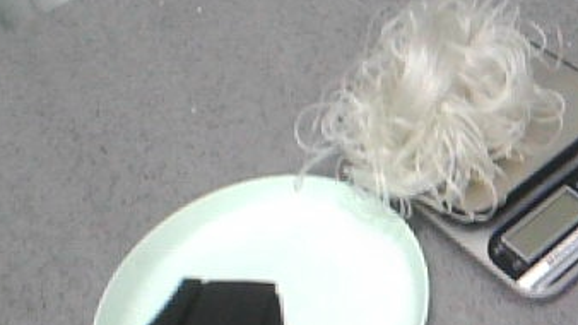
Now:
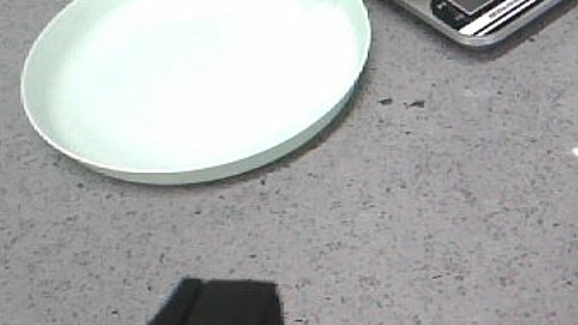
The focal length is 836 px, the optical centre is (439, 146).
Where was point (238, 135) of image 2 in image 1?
out of view
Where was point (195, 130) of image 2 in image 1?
out of view
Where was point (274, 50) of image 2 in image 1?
[333, 294]
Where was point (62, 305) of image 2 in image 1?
out of view
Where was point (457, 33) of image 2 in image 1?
[515, 284]
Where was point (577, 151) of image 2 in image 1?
out of view
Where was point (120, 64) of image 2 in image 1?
hidden
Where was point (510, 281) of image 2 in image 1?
out of view
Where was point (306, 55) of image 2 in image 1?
[365, 301]
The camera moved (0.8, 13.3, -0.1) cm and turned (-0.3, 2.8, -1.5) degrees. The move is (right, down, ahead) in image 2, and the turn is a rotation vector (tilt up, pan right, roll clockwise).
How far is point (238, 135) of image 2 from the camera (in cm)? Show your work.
In image 1: out of view, so can't triangulate
Estimated depth ~ 42.5 cm
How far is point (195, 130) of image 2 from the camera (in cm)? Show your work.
In image 1: out of view, so can't triangulate
Estimated depth ~ 43.0 cm
